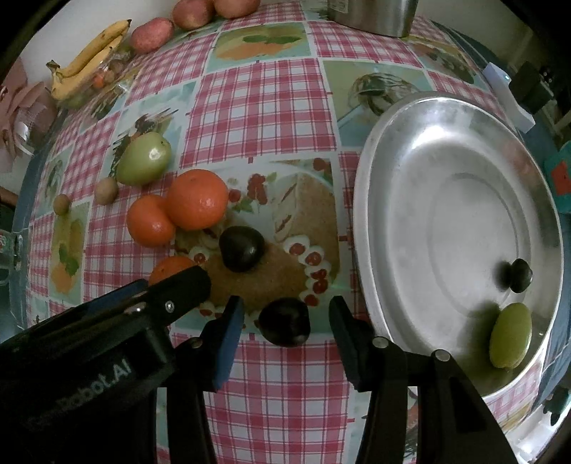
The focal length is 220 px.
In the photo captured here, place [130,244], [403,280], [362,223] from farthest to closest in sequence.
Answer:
[130,244], [403,280], [362,223]

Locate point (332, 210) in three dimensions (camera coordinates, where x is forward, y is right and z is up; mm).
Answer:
(132, 30, 22)

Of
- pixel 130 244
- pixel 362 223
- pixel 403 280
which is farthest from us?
pixel 130 244

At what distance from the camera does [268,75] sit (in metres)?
0.156

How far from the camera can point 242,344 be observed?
12.5cm

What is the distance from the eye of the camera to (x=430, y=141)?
12.5 cm

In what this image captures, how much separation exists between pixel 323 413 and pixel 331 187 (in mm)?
147

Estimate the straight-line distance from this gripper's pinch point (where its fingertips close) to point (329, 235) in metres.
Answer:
0.050

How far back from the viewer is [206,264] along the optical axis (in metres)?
0.136

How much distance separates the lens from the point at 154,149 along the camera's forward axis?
125 mm

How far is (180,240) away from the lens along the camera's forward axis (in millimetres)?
141

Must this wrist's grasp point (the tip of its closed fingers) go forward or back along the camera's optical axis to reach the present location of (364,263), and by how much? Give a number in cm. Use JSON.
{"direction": "back", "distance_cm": 3.5}

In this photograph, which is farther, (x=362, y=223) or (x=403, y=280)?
(x=403, y=280)

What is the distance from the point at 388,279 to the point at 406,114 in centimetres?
10.6

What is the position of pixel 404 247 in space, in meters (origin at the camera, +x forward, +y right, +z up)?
(0.121, 0.074, -0.001)

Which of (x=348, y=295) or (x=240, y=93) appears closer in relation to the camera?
(x=348, y=295)

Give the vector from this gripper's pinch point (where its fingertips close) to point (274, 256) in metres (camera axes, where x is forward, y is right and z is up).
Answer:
(0.002, -0.007, 0.030)

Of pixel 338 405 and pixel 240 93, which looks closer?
pixel 338 405

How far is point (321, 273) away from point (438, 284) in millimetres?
80

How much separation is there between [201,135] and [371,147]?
0.130 metres

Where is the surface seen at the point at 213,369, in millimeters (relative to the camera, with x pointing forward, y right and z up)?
(63, -24, -42)

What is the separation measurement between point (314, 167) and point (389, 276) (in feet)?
0.272

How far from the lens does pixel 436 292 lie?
0.377 feet

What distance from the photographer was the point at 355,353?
71 millimetres

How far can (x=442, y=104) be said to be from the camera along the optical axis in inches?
4.14

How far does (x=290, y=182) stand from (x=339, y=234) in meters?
0.046

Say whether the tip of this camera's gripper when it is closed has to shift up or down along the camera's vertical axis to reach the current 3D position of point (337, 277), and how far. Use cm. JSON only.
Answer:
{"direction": "up", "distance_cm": 1.8}
